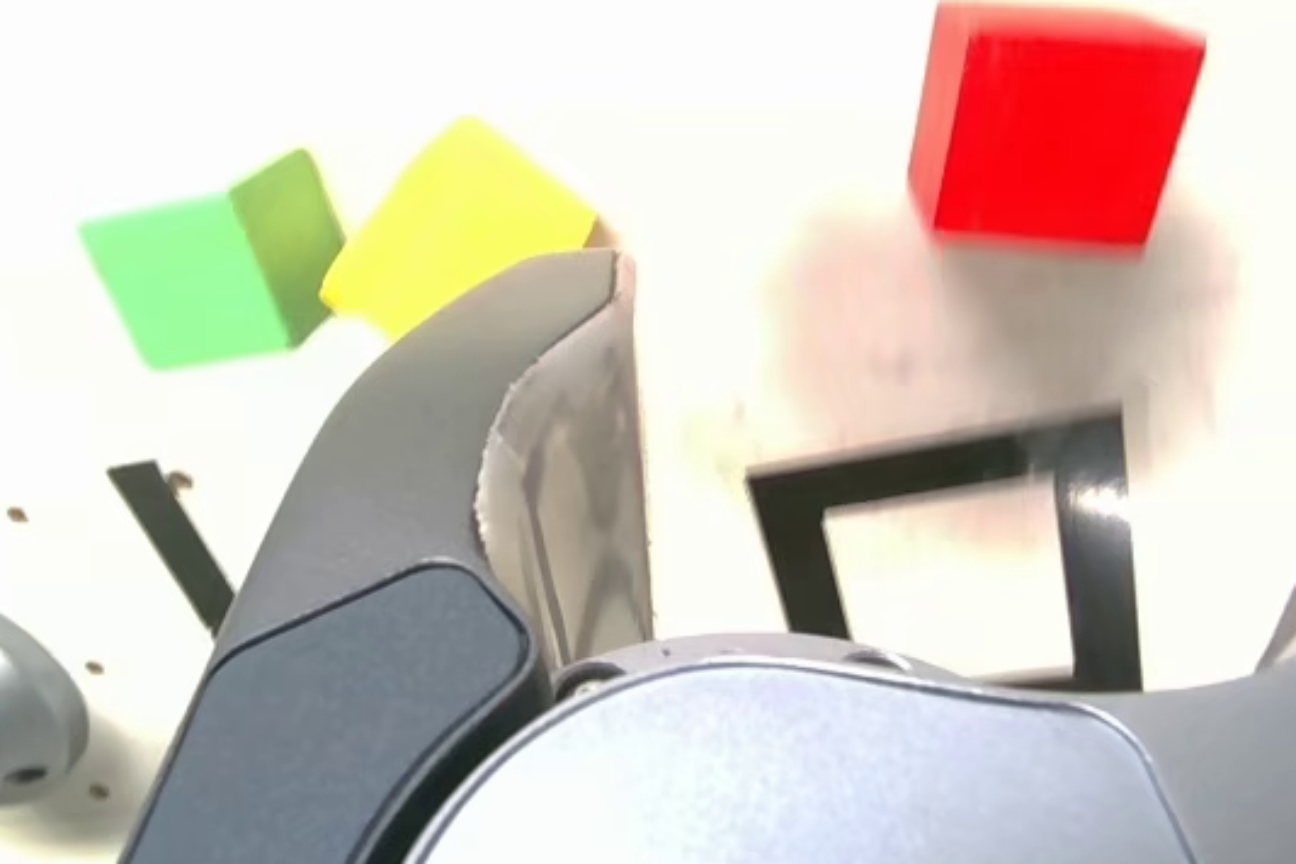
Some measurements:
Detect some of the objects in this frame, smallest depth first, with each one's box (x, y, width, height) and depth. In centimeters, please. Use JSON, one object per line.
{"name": "red cube", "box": [910, 2, 294, 246], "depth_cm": 17.0}
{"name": "yellow cube", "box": [320, 119, 275, 221], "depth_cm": 20.2}
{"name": "green cube", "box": [80, 150, 265, 219], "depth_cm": 20.6}
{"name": "black square frame", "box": [748, 410, 395, 282], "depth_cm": 24.6}

